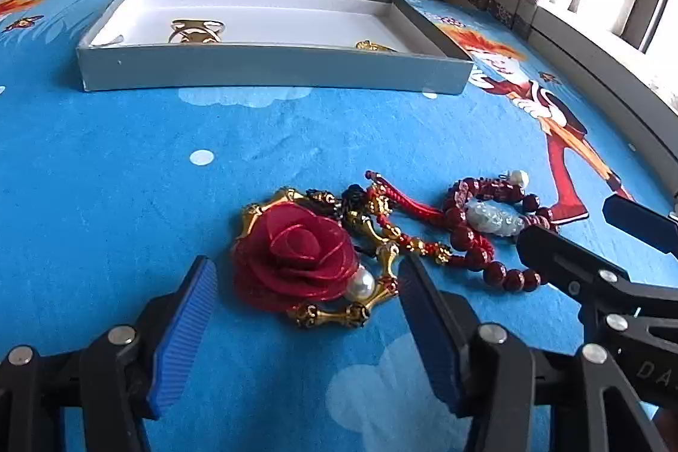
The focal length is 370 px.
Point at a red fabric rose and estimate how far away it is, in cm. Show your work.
Location: (297, 257)
Opposite edges: (279, 204), (303, 301)
Size in pixels = sqrt((303 - 279)^2 + (301 - 204)^2) = 100 px
True size: about 3.7 cm
Depth = focal length * true size / size in pixels = 370 * 3.7 / 100 = 13.7 cm
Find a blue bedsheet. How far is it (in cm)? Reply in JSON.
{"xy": [27, 208], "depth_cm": 14.6}
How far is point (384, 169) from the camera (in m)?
0.206
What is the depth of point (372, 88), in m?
0.267
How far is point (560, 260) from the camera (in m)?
0.112
